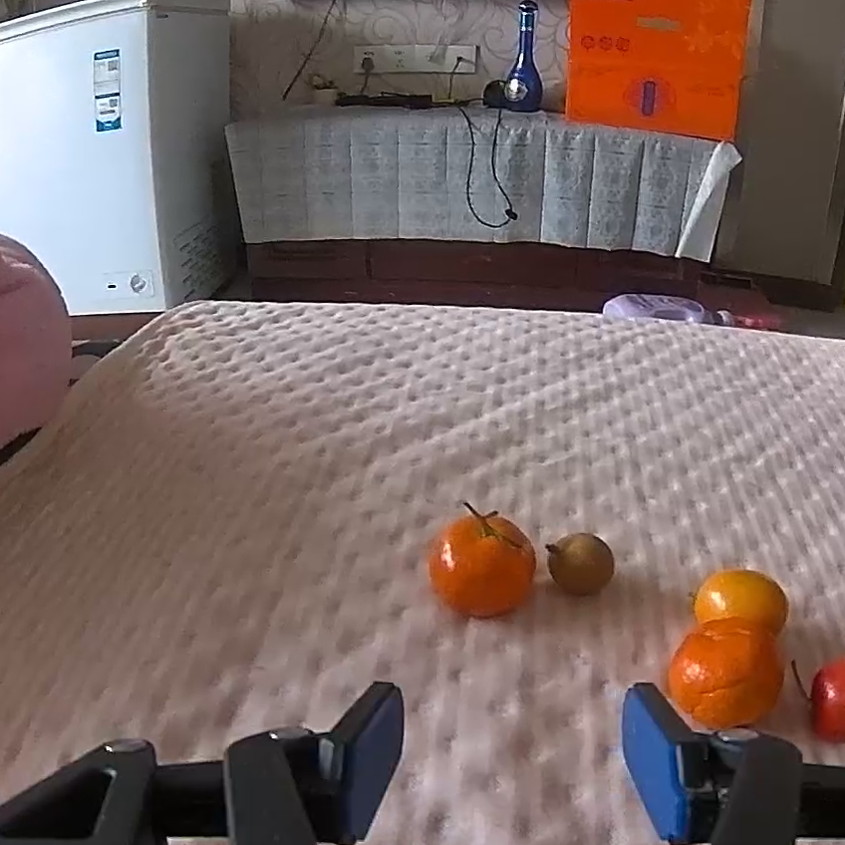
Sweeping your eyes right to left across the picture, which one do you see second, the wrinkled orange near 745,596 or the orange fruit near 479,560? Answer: the orange fruit
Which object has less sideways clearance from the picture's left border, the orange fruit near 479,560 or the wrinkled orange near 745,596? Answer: the orange fruit
